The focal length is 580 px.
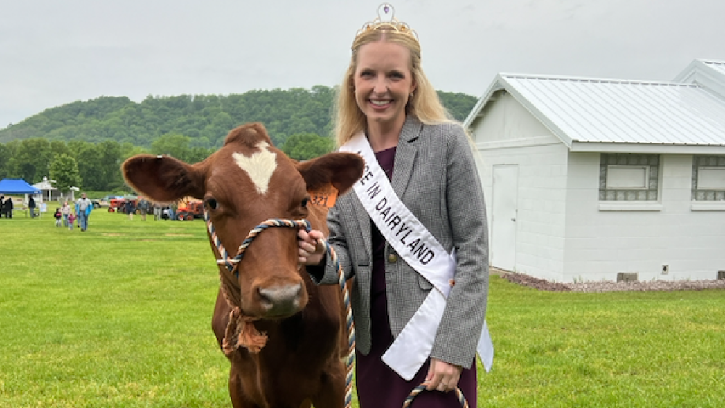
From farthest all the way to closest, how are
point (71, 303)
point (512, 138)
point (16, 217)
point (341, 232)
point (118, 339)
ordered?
1. point (16, 217)
2. point (512, 138)
3. point (71, 303)
4. point (118, 339)
5. point (341, 232)

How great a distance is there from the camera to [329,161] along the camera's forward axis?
276cm

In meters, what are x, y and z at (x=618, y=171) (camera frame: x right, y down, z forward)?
(5.72, -0.73, 12.91)

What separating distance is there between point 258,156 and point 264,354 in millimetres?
1071

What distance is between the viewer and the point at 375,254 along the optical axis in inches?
105

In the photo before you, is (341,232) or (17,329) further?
(17,329)

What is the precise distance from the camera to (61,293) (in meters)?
11.6

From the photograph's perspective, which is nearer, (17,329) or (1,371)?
(1,371)

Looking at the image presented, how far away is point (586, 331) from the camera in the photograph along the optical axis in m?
7.54

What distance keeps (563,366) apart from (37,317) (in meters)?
8.07

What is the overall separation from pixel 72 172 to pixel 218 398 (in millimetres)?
70767

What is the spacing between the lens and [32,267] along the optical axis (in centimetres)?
1522

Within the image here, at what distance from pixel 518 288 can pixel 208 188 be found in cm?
1090

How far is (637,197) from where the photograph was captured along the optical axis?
516 inches

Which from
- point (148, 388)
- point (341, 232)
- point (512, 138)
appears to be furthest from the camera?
point (512, 138)

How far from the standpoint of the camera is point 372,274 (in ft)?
8.66

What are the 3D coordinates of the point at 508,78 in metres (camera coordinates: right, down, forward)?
(3.83, -3.29, 15.12)

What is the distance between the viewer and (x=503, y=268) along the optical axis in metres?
15.0

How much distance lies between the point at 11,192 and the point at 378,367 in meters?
52.3

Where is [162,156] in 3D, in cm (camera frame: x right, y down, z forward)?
(-90, -21, 260)

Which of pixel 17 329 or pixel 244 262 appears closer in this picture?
pixel 244 262

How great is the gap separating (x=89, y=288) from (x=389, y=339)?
11.4 m

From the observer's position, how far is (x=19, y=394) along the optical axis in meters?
5.36
